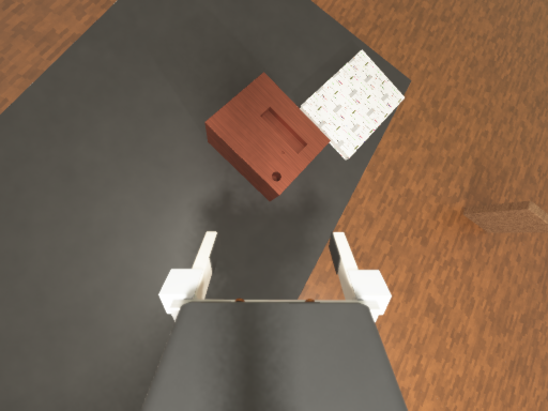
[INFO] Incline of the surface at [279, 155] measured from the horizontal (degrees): 1
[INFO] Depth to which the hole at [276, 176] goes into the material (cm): 3
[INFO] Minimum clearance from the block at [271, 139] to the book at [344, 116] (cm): 5
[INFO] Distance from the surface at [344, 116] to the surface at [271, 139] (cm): 21
